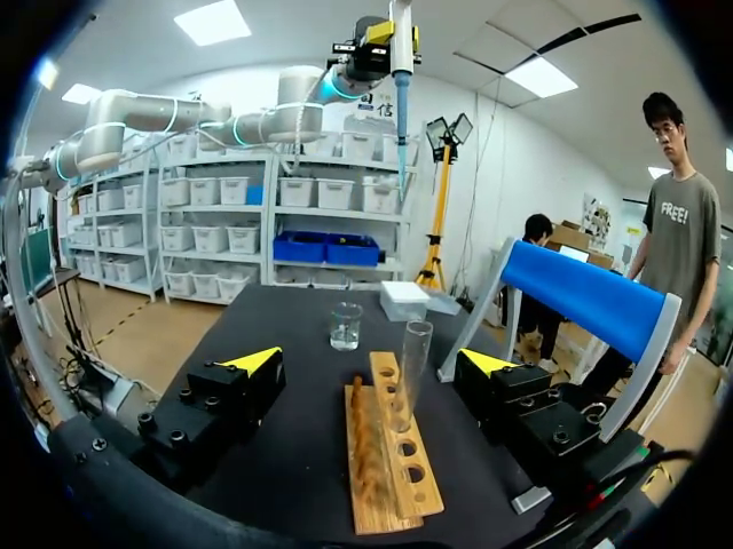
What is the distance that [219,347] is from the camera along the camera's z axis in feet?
1.309

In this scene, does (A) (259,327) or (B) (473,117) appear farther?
(B) (473,117)

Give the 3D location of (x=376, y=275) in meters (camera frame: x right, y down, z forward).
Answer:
(0.047, 0.068, 2.480)

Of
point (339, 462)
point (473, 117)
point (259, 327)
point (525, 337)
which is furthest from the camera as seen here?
point (473, 117)

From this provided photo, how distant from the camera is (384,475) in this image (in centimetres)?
19.4

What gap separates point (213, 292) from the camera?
184.2 centimetres

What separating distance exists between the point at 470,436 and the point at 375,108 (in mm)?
2630

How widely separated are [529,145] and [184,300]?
453.3 centimetres

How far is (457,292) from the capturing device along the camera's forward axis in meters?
2.809

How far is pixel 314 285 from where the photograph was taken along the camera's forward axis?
2.095 m

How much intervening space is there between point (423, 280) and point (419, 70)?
2.257 meters

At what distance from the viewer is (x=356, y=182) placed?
7.145 feet

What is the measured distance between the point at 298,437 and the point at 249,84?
117.03 inches

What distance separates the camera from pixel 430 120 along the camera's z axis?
7.219 ft

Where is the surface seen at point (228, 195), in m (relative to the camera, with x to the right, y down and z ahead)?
(-1.201, -0.617, 1.710)

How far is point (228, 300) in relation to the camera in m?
1.874

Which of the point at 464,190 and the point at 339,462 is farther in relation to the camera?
the point at 464,190

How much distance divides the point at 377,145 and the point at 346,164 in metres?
0.303

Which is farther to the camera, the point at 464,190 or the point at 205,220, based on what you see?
the point at 464,190

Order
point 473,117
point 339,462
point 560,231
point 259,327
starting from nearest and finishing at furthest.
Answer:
1. point 339,462
2. point 259,327
3. point 473,117
4. point 560,231

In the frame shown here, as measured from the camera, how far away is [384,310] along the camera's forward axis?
26.41 inches

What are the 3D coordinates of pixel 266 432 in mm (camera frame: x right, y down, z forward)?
(-141, 221, 246)

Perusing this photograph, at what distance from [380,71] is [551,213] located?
359.8 centimetres
